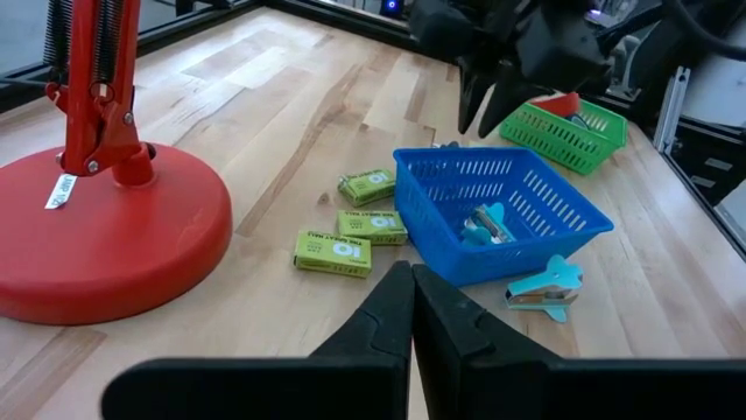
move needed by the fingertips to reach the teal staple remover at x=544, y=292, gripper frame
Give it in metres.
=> 0.130 m right, 0.112 m down, 0.176 m forward.
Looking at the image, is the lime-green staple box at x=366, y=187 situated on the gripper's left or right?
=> Left.
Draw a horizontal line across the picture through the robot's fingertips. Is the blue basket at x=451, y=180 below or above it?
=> Above.
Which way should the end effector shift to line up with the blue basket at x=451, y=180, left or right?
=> Right.
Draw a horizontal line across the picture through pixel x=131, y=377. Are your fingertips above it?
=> Yes.
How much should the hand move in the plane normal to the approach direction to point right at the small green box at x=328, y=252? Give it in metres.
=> 0.049 m left, 0.074 m down.
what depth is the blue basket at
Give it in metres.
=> 0.367 m.
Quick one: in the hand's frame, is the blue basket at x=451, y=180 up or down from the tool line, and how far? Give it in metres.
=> 0.038 m down.
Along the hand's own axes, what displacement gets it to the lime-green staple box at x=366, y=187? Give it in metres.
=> 0.020 m left, 0.044 m down, 0.255 m forward.
